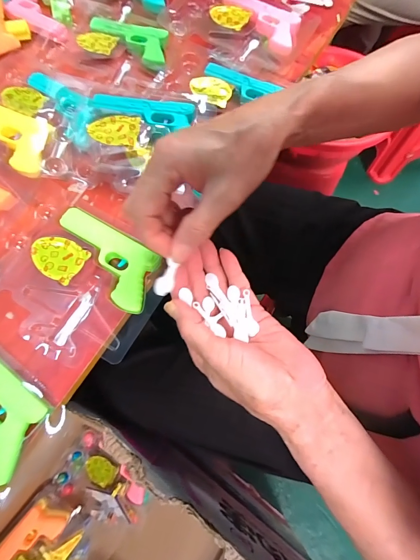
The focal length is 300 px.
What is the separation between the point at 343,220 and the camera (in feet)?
1.50

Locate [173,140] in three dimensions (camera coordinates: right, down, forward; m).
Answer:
(-0.024, -0.091, 0.196)

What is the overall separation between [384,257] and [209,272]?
203mm

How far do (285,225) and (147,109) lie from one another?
10.23 inches

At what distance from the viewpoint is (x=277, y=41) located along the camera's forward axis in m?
0.39

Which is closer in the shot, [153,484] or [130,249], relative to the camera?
[130,249]

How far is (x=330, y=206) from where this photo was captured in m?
0.47

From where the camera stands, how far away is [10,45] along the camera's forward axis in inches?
15.57

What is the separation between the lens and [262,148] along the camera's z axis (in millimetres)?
203

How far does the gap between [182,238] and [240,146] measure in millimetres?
75

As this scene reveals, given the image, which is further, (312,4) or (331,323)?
(312,4)

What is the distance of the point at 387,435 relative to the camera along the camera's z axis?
275 millimetres

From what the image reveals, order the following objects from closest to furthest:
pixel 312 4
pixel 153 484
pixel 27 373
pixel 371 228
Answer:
pixel 27 373 < pixel 153 484 < pixel 371 228 < pixel 312 4

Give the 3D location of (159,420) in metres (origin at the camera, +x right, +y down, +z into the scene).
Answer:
(-0.066, 0.184, 0.396)

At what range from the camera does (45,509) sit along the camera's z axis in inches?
20.39

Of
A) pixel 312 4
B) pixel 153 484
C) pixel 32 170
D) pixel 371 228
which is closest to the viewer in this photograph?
pixel 32 170

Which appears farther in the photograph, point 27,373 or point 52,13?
point 52,13

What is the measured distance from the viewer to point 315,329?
13.65 inches

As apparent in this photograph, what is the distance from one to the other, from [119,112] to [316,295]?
1.032 feet

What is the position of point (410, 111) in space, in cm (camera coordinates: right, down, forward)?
(19.4, -16.3, 29.2)

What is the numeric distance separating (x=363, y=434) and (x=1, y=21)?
608 millimetres

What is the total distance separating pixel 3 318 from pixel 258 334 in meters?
0.23

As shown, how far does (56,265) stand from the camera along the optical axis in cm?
28.0
